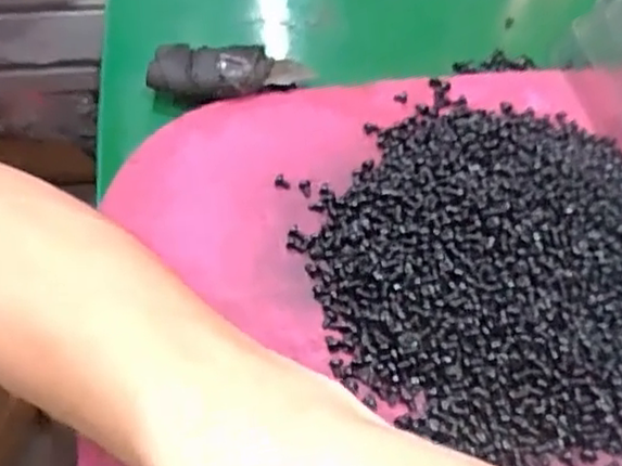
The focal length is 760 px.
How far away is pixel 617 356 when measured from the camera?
0.263 metres

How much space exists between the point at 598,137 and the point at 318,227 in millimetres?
129

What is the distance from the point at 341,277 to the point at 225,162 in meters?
0.071

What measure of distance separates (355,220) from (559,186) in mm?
76

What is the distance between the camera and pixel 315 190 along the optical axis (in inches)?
11.98

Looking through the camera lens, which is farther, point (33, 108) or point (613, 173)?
point (33, 108)

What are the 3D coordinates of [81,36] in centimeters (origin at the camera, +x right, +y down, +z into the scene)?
(-12.9, -11.1, 42.5)

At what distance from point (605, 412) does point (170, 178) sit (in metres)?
0.178

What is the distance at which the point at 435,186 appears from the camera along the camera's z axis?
292 mm

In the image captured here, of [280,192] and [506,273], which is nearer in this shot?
[506,273]

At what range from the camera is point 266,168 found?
30.6 centimetres

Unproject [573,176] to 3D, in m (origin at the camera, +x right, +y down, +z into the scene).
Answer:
(0.098, -0.021, 0.289)

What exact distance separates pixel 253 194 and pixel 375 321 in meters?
0.072

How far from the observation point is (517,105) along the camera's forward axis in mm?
335

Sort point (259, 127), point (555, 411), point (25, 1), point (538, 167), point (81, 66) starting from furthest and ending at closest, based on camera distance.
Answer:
point (81, 66) > point (25, 1) > point (259, 127) > point (538, 167) > point (555, 411)

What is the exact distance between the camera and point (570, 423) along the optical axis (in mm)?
249

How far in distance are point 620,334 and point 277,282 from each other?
121 millimetres

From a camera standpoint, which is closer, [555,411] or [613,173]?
[555,411]

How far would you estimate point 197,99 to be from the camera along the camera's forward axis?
33.7 cm

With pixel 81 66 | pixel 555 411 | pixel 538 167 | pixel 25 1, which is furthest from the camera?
pixel 81 66

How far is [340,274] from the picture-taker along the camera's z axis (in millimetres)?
279

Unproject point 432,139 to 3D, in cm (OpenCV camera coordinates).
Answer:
(4.9, -3.8, 31.2)

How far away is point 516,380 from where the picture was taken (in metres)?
0.255
